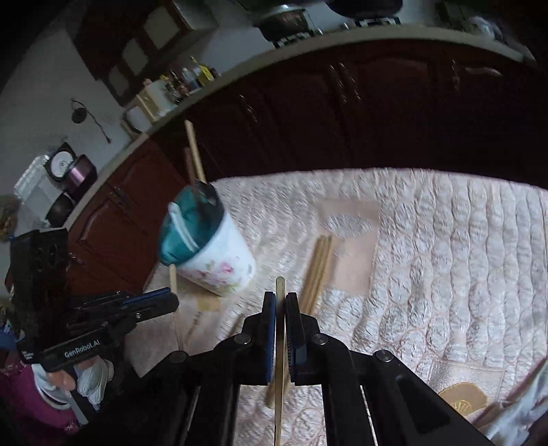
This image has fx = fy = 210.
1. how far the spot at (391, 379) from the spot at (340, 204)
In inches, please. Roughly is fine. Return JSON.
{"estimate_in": 11}
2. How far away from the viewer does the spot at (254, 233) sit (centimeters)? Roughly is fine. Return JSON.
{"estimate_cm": 40}
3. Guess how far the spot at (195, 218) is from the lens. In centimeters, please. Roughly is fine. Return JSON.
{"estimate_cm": 33}
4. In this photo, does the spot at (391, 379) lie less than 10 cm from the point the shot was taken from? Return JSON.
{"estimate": true}
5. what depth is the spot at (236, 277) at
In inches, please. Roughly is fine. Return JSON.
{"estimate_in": 13}
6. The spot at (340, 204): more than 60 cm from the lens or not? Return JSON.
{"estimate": false}
